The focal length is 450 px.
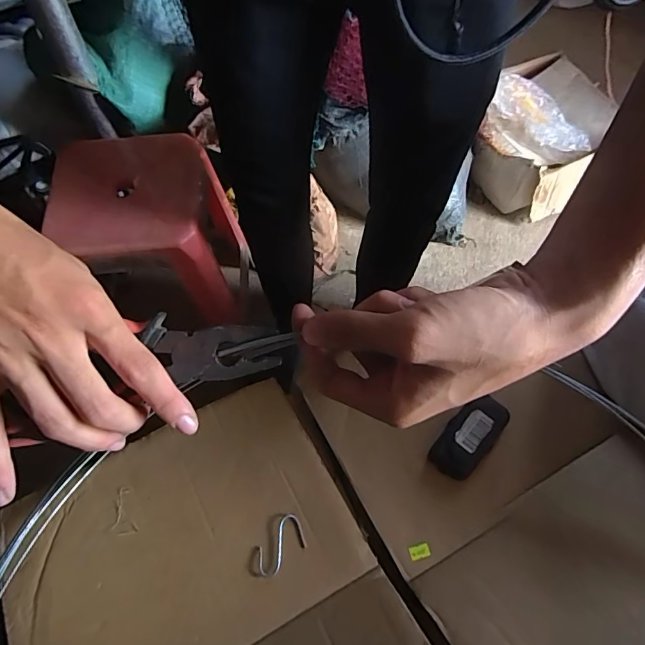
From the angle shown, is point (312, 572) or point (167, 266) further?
point (167, 266)

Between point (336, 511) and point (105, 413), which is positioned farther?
point (336, 511)

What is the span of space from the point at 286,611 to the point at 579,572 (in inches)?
11.56

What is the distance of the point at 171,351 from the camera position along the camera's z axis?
25.6 cm

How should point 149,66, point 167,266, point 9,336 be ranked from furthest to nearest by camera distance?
point 149,66, point 167,266, point 9,336

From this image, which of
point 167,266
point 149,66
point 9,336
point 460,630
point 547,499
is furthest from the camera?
point 149,66

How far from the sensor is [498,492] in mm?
519

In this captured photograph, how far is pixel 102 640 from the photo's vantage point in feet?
1.487

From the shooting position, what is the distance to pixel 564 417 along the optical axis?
568mm

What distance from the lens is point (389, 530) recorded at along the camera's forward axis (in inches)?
19.60

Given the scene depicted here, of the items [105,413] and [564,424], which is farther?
[564,424]

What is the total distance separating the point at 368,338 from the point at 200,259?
1.950ft

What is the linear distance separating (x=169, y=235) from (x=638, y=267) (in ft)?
2.117

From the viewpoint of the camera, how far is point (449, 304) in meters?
0.217

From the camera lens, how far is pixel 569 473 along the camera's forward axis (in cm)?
54.1

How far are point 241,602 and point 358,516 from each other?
0.493 ft

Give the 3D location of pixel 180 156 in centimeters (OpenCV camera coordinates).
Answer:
(-25.2, -29.3, 80.6)

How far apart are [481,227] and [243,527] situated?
1.070m

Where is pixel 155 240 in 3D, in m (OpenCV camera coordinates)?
(-0.261, -0.128, 0.707)

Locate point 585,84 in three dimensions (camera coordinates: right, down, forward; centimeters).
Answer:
(73.3, -66.5, 130.3)

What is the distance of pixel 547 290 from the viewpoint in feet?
0.746

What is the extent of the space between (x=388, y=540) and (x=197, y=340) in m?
0.358

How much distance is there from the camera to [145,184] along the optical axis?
0.775 meters
